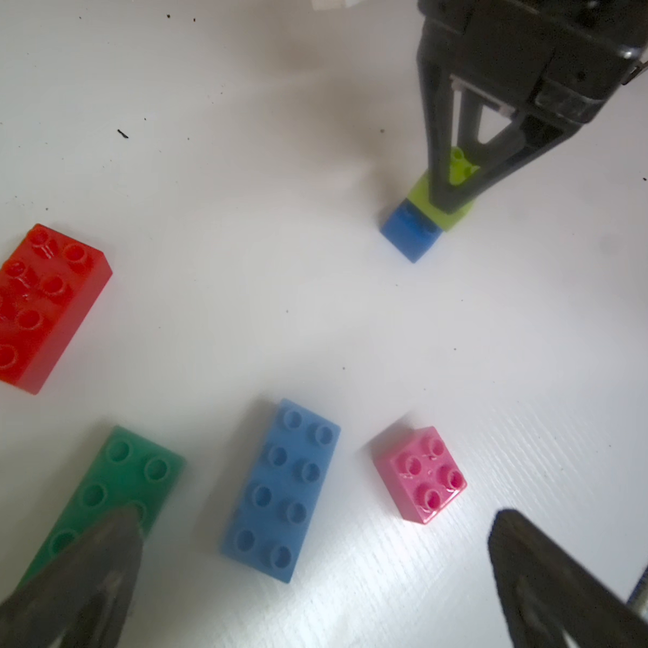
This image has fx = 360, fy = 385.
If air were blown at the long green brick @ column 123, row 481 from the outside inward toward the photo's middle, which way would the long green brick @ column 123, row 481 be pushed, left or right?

right

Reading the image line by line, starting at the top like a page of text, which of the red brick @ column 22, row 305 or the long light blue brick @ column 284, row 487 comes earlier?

the red brick

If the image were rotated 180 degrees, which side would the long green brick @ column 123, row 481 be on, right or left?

right

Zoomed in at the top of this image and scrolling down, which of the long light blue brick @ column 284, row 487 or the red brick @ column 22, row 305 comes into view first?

the red brick

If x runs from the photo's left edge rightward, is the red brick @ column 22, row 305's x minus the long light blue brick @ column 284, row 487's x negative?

yes

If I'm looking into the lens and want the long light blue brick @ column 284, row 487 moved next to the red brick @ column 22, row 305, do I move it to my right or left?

right

